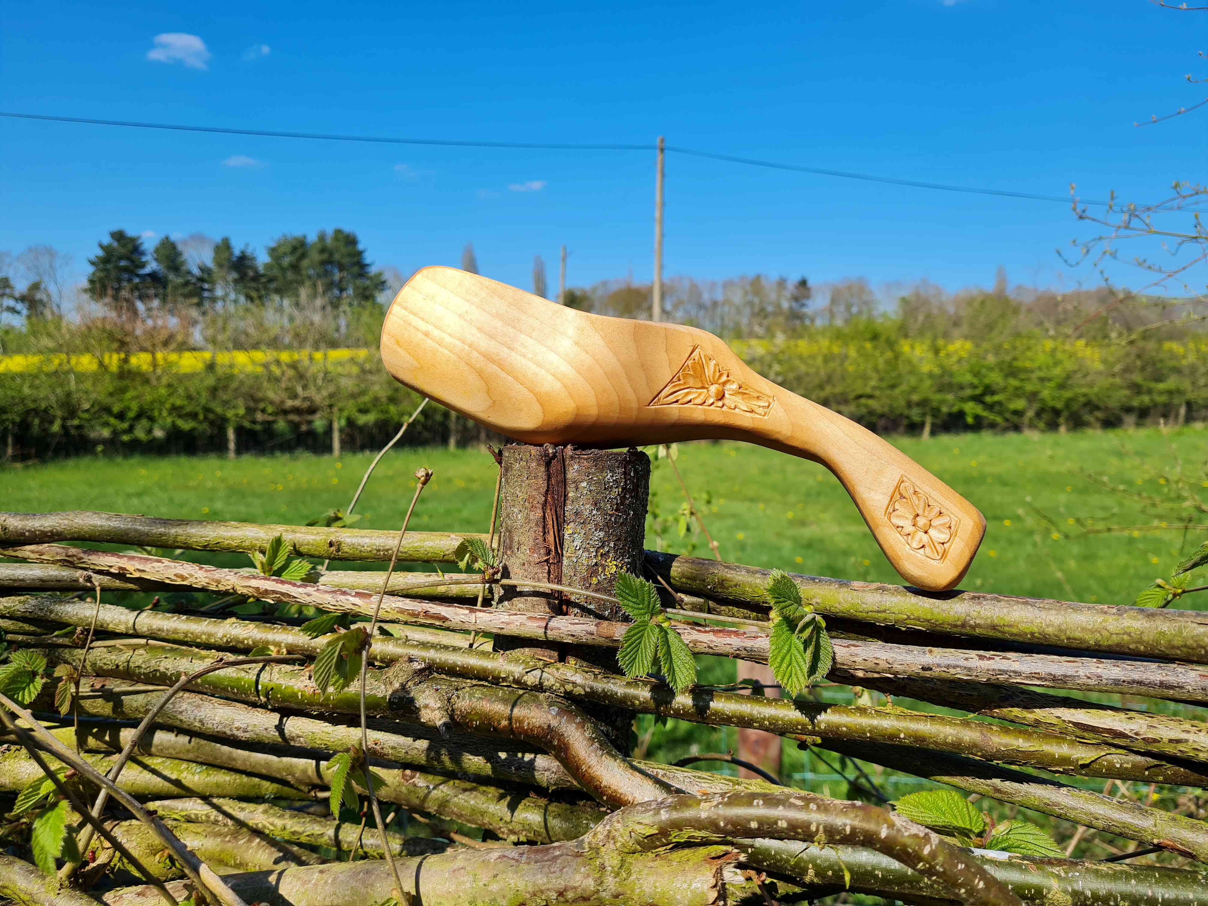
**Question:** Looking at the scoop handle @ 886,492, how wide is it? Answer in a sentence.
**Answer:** The scoop handle @ 886,492 measures 1.2 inches across.

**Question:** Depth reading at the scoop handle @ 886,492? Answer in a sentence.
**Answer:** In camera coordinates, the scoop handle @ 886,492 has a depth of 14.5 inches.

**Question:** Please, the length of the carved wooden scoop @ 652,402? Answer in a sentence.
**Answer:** Physically, the carved wooden scoop @ 652,402 is about 10.1 inches in length.

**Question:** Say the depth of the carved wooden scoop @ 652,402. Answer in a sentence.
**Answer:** In camera coordinates, the carved wooden scoop @ 652,402 has a depth of 14.3 inches.

